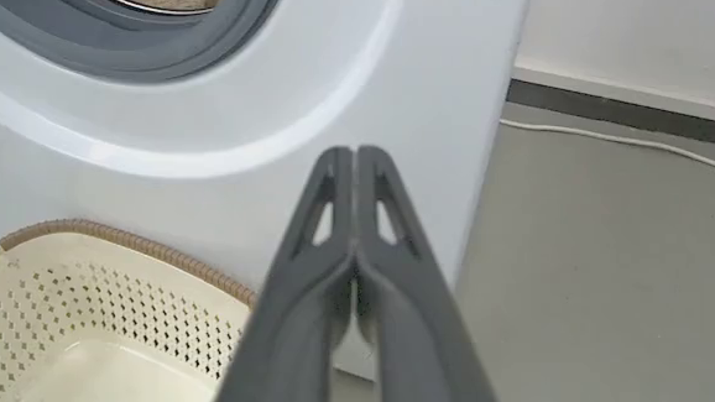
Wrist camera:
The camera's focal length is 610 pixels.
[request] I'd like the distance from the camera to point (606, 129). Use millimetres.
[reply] 931 millimetres
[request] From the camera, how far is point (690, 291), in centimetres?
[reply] 73.8 centimetres
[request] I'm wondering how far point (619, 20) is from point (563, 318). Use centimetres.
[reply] 41.9 centimetres
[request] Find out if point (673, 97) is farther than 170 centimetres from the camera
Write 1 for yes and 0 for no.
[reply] 0
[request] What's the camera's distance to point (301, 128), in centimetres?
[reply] 41.3 centimetres
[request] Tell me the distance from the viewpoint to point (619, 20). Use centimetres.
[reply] 82.3 centimetres
